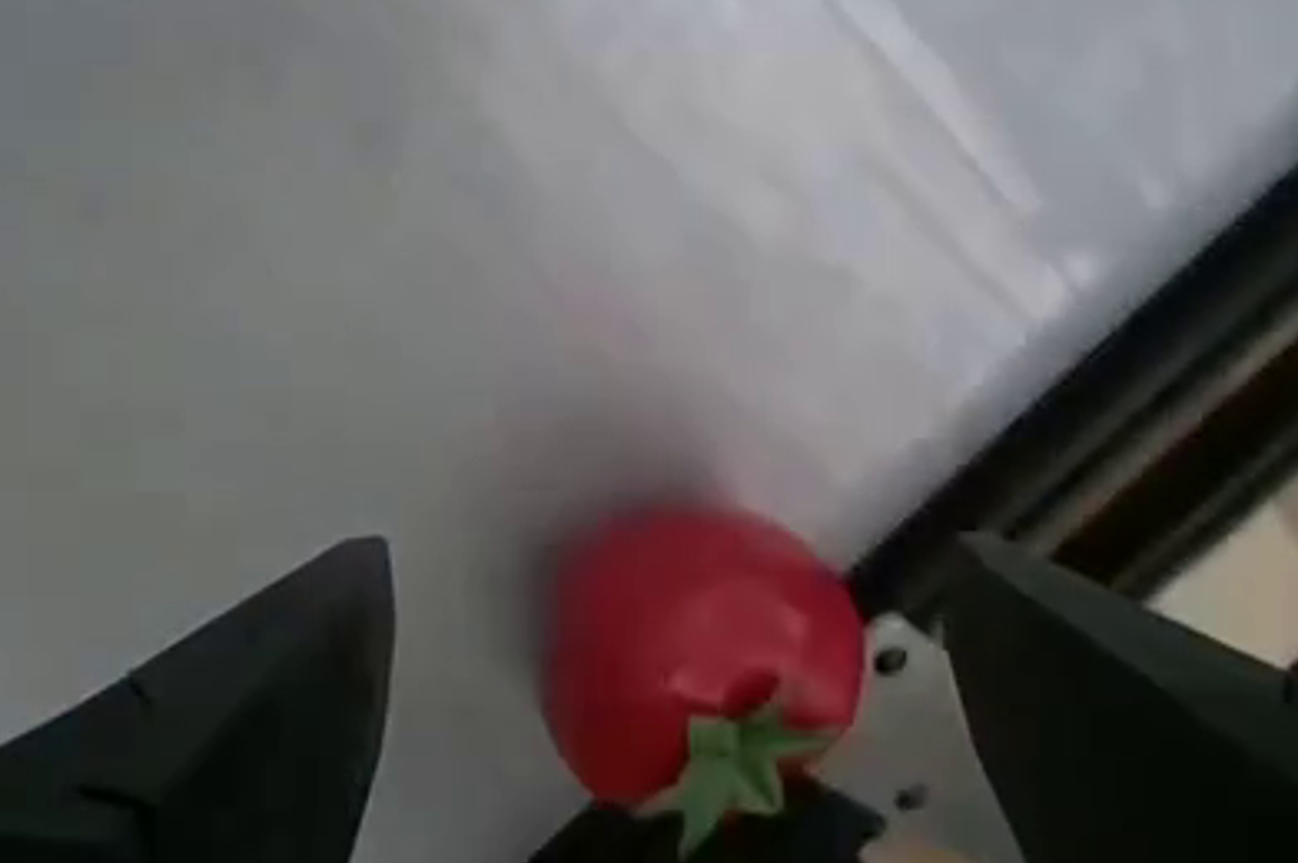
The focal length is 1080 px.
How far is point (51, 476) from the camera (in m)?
0.215
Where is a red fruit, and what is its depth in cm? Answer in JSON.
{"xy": [702, 619], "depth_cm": 20.5}
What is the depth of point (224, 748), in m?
0.066
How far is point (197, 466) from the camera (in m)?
0.223
